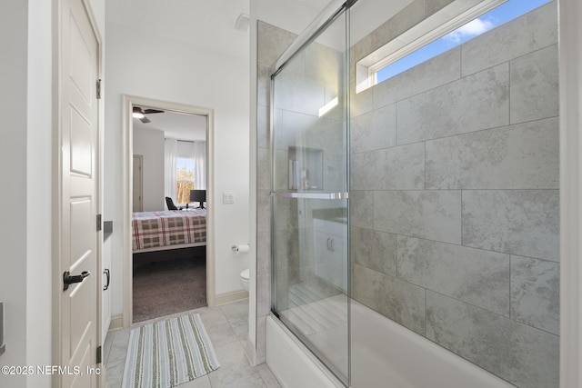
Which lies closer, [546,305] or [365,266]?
[546,305]

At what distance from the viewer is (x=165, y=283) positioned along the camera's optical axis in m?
3.33

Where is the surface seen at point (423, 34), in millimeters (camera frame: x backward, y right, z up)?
(-1600, 884, 1063)

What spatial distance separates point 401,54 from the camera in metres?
1.79

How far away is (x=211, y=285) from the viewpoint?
2664mm

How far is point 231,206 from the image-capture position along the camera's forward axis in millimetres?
2834

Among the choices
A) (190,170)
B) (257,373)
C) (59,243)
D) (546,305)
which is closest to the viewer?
(59,243)

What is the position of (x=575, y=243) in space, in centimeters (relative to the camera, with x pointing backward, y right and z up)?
(-47, 56, -10)

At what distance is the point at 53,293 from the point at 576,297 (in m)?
1.42

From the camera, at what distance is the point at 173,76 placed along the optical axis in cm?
255

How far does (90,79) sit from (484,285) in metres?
2.42

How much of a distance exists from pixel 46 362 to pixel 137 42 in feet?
8.96

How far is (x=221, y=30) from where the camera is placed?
7.95ft

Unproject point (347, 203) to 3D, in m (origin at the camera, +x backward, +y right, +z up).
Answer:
(-1.18, 0.28, -0.04)

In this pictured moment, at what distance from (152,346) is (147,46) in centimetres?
282

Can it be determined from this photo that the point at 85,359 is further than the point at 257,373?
No

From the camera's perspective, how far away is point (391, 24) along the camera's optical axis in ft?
5.64

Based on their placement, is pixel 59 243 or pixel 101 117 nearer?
pixel 59 243

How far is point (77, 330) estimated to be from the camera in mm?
1085

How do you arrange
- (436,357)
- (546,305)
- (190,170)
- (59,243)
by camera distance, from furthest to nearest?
(190,170) > (436,357) > (546,305) > (59,243)

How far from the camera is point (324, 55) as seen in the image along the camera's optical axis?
138cm

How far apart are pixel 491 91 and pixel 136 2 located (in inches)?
108

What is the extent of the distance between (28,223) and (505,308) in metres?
1.89
